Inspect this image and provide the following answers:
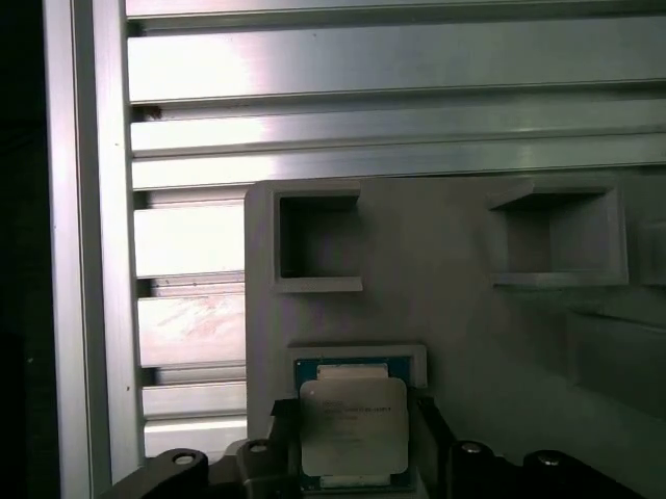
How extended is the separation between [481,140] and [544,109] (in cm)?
3.4

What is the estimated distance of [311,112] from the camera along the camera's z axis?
0.190 meters

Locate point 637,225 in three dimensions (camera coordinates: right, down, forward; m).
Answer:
(0.139, -0.013, 0.185)

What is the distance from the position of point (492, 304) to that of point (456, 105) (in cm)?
9.3

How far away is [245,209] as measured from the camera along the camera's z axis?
0.182 m

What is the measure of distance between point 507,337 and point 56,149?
0.218m

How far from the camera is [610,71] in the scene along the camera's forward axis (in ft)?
0.631

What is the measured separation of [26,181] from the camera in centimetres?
104.0

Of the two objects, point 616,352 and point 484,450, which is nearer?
point 484,450

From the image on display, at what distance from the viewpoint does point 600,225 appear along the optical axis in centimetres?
14.9

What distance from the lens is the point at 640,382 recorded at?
5.71 inches

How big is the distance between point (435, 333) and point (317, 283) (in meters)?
0.068

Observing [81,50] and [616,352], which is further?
[81,50]

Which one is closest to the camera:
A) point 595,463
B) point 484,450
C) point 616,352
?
point 484,450

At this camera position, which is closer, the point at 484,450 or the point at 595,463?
the point at 484,450

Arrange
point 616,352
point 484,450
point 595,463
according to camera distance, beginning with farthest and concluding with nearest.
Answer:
1. point 595,463
2. point 616,352
3. point 484,450

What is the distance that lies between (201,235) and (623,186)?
0.634 feet

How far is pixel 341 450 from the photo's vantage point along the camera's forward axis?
16.2cm

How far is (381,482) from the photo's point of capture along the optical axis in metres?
0.165

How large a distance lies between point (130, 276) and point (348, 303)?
3.87 inches

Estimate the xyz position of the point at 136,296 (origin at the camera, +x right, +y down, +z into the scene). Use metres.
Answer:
(-0.088, 0.019, 0.186)

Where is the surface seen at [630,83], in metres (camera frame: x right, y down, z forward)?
(0.141, -0.080, 0.193)

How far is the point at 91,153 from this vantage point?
0.611 feet
